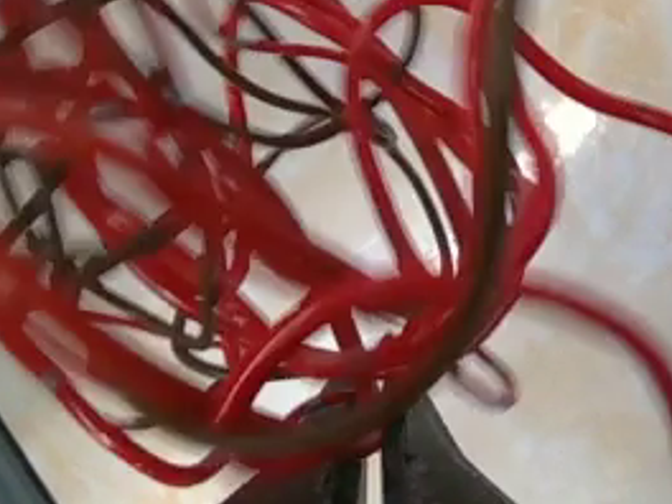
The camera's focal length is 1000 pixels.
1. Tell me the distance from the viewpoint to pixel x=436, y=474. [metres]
approximately 0.10 metres
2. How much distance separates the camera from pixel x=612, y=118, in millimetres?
approximately 236 millimetres
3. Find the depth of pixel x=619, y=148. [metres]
approximately 0.23 metres
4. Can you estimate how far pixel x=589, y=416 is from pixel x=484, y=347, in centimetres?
approximately 3 centimetres
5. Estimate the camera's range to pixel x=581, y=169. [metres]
approximately 0.24 metres
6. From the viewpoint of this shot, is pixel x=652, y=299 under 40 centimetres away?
yep
